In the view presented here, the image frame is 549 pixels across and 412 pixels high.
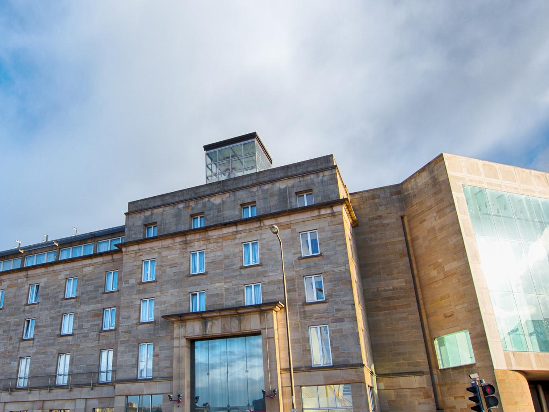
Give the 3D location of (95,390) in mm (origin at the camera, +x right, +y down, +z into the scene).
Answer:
(-12364, 12634, 34977)

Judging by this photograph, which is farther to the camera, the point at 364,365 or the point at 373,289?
the point at 373,289

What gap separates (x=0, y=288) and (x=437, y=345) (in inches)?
1330

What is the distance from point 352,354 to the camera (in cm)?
2892

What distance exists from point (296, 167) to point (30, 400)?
2544cm

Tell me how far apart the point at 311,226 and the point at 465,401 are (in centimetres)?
1266

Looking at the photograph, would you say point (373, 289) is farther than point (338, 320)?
Yes

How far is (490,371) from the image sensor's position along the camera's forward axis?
98.6 feet

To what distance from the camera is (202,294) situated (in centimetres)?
3285

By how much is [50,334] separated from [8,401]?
5.46 metres

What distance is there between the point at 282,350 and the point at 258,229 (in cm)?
731

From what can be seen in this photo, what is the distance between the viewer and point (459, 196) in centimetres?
3398

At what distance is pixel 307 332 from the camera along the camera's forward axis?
30.0 m

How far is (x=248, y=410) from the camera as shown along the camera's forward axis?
29489 millimetres

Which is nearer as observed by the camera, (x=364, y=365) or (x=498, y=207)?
(x=364, y=365)

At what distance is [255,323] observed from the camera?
99.2ft

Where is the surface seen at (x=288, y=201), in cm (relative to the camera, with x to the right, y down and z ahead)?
(74, -30, 3328)

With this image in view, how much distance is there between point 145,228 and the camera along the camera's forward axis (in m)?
36.4

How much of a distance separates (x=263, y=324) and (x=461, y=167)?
16.4 metres

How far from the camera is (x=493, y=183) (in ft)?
117

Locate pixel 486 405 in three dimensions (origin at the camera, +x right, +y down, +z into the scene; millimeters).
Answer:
(7907, 7527, 21718)
